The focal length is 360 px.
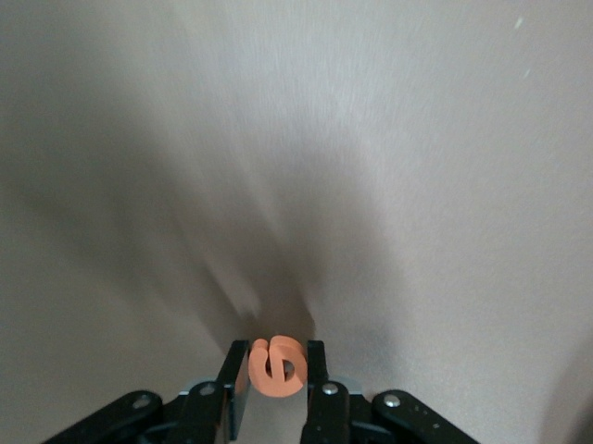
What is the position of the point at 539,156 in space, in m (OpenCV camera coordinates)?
(0.099, -0.028, 0.146)

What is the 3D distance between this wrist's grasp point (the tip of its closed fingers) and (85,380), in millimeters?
90

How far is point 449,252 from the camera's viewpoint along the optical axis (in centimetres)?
15.4

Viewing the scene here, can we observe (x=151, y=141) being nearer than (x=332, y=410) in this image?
No

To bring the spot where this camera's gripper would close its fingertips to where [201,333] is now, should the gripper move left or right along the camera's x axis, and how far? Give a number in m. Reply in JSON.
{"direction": "left", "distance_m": 0.034}

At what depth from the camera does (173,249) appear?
153 mm

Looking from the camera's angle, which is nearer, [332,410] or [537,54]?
[332,410]

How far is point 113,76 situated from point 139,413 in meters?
0.122

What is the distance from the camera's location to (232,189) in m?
0.149

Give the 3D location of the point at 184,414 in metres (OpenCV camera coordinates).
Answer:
(-0.032, 0.053, 0.100)

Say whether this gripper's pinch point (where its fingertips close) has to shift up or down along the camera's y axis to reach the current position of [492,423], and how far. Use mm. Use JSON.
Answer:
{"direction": "down", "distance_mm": 32}

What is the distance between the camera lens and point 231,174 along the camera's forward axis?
147mm

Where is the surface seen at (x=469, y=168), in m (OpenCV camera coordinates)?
(0.070, -0.024, 0.147)

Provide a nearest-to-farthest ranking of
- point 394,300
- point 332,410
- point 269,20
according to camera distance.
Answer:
point 332,410, point 269,20, point 394,300

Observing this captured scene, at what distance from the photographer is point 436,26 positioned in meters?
0.137

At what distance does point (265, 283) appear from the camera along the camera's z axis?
0.157 meters

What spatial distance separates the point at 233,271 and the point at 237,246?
0.011 metres

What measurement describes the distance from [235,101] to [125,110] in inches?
1.75

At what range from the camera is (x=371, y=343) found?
6.38 inches

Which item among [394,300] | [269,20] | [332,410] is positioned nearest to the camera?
[332,410]

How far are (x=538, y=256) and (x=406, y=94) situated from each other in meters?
0.091

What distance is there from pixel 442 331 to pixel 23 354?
0.191 meters

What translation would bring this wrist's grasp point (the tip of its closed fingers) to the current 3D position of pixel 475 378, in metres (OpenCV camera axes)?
(0.092, 0.009, 0.001)

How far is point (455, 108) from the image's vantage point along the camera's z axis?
0.143 metres

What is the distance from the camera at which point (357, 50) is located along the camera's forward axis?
138mm
